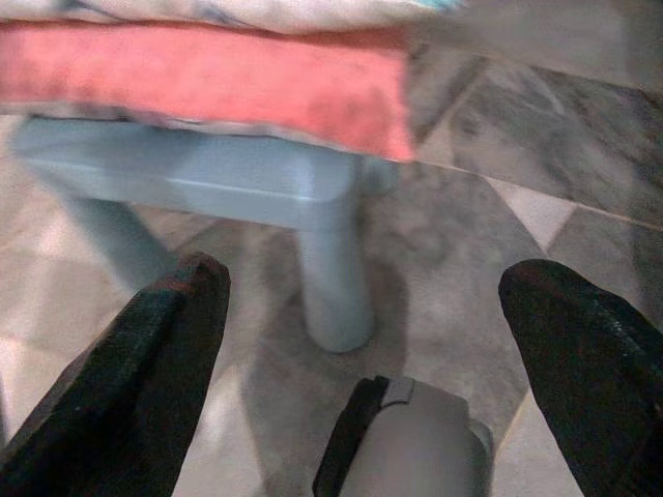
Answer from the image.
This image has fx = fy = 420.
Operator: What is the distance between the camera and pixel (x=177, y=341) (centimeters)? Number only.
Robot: 6.8
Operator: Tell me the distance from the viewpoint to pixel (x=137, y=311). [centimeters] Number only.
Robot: 6.8
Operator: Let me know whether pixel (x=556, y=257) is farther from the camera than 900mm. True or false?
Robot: false
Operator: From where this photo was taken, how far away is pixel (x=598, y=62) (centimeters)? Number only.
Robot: 83.7
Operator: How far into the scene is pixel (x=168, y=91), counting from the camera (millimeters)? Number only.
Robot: 281
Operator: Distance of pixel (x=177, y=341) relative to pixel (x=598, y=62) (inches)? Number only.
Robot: 40.1
